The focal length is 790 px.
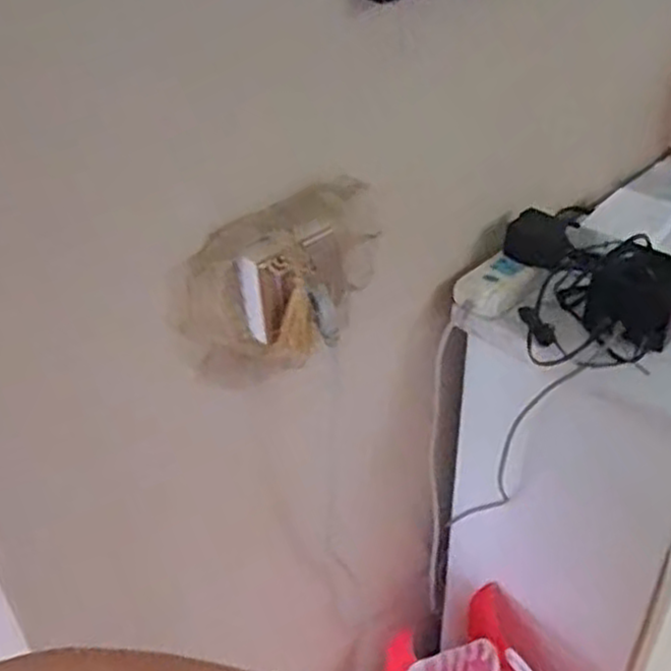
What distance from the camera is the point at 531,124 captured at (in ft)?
2.75

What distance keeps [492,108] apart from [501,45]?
0.06 metres

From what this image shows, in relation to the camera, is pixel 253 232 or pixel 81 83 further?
pixel 253 232

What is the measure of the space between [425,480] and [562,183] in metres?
0.43

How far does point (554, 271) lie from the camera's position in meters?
0.87

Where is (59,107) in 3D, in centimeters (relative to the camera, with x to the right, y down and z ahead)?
(-18.3, -15.2, 53.9)

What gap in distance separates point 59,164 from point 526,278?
1.631 ft

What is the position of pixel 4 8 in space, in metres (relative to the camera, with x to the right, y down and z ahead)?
(-0.171, -0.170, 0.422)

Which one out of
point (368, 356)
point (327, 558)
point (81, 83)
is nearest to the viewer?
point (81, 83)

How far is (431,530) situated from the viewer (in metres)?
1.12

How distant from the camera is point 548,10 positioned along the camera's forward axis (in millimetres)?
786

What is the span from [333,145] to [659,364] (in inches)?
15.80

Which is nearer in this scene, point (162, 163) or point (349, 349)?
point (162, 163)

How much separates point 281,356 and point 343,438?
10.83 inches

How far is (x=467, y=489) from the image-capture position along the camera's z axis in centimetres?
107.9

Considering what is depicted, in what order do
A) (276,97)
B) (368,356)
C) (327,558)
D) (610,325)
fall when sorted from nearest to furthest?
(276,97)
(610,325)
(368,356)
(327,558)

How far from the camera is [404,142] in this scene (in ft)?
2.31

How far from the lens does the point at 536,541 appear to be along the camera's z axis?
1066 millimetres

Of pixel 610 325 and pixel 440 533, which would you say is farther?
pixel 440 533

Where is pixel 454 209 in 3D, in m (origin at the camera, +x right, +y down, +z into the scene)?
(0.127, -0.133, 0.827)

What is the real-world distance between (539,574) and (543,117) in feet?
2.02

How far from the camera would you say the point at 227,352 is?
2.227ft

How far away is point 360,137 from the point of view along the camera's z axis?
668mm
